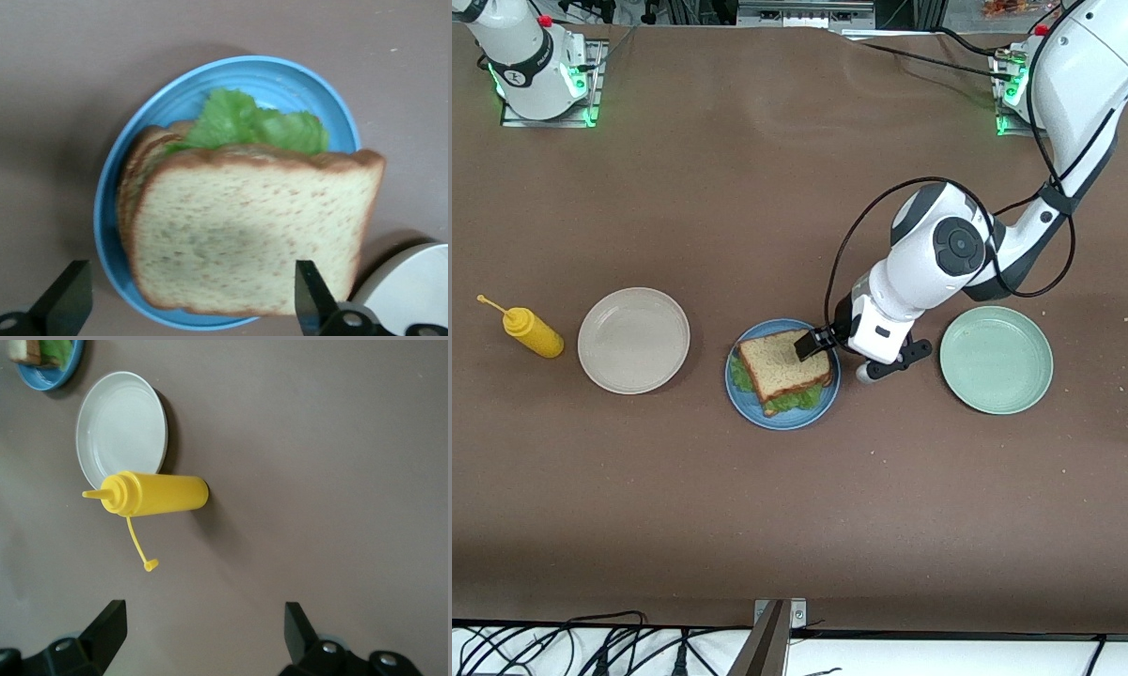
For the blue plate seen at 290,84, what's the left/right correction for the gripper, in centimeters? -> right 6.1 centimeters
Left or right: which way must the jaws travel to line up with the sandwich seen at 251,231? -> right
How far is it, along the gripper's heading, from the fingertips to the sandwich seen at 251,231, in centimeters? -> ~2.9 centimeters
